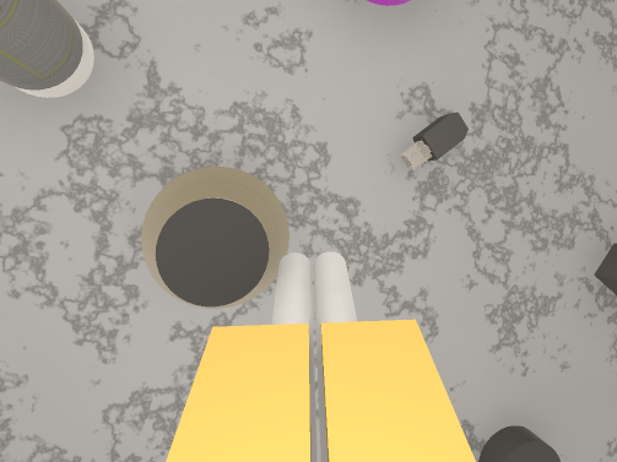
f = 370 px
What's farther from the viewpoint: the bottle seen at (215, 237) or point (32, 393)?
=> point (32, 393)
Tell me if the plug seen at (434, 140) is beyond 50 centimeters from the camera. Reply YES or NO.
=> NO
Please compare point (448, 23) and point (229, 191) and say which is nearer to the camera.
=> point (229, 191)
How long would a straight line from the plug seen at (434, 140) to the bottle seen at (215, 237) be in cm? Just the number.
=> 16.1
